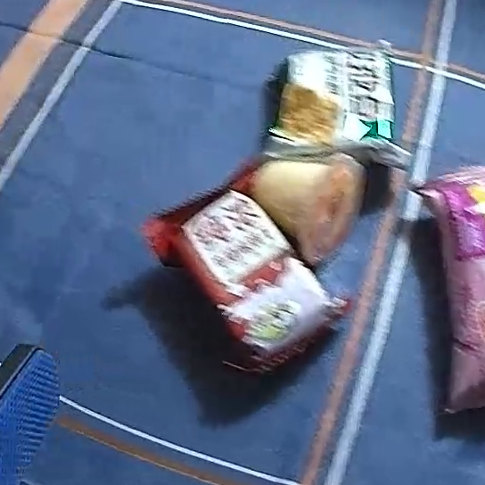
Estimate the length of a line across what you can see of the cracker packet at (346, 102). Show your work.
Real size ≈ 5.4 cm
Opposite edges: (280, 97), (394, 106)
Apparent size = √((394 − 280)² + (106 − 97)²) = 114 px
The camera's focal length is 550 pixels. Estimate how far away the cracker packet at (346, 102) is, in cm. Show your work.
Distance = focal length × real size / apparent size = 550 × 5.4 / 114 = 26.1 cm
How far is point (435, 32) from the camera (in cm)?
31.3
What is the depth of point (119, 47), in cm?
30.0
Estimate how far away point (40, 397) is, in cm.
9.7
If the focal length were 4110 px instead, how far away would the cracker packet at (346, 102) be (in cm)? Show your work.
Distance = focal length × real size / apparent size = 4110 × 5.4 / 114 = 194.7 cm
